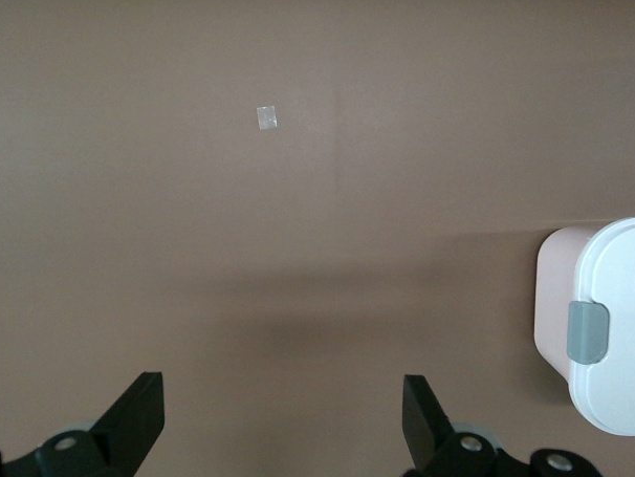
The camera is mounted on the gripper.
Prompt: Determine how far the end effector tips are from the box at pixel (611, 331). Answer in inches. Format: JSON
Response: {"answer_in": 16.2}

